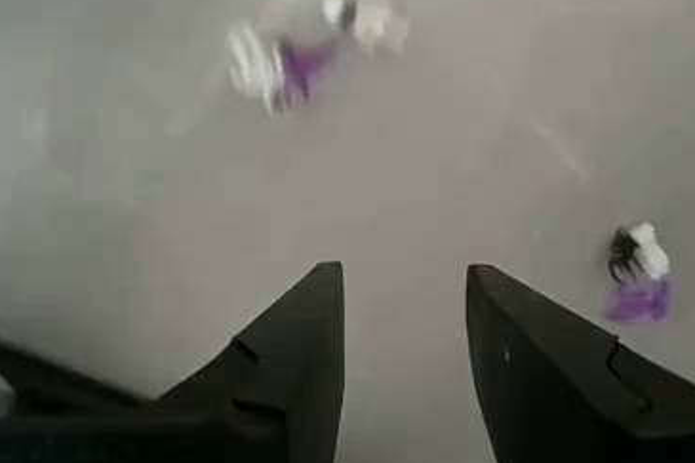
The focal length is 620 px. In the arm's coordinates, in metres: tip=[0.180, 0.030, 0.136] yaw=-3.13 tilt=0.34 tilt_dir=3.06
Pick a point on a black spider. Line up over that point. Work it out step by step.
Black spider: at (623, 246)
Going straight down, the gripper lands at: (254, 102)
Gap right in the image ≈ 0.198 m
Gap up in the image ≈ -0.099 m
Image right, in the arm's axes = (cos(yaw), sin(yaw)) = (cos(-3.13), sin(-3.13)) = (-1.000, -0.012)
Image up, in the arm's axes = (-sin(yaw), cos(yaw)) = (0.012, -1.000)
Move = gap right × image right + gap up × image up = 0.198 × (-1.000, -0.012) + (-0.099) × (0.012, -1.000) = (-0.199, 0.097) m
Goal = tip + move = (0.180, 0.030) + (-0.199, 0.097) = (-0.019, 0.127) m
Distance to move = √((-0.199)² + 0.097²) = 0.221 m
Lined up before moving (within 0.02 m)? 0.221 ≥ 0.02, so no
